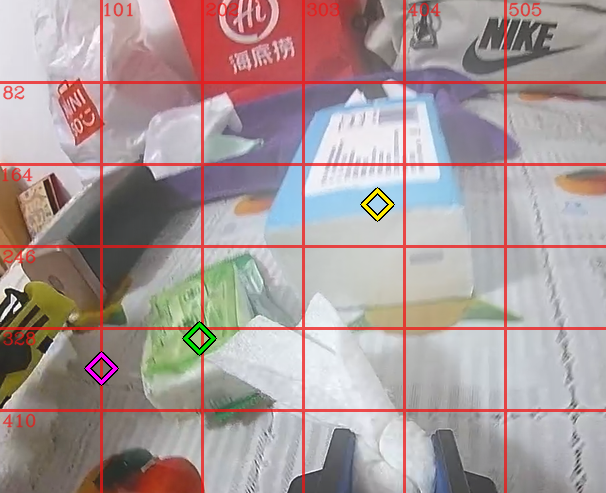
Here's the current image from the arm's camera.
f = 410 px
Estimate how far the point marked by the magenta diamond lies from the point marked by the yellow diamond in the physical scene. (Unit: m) Roughly 0.20 metres in a straight line.
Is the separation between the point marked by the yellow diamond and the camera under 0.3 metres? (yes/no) Yes
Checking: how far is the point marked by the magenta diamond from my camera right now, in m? Looks like 0.24 metres.
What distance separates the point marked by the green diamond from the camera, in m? Approximately 0.17 metres.
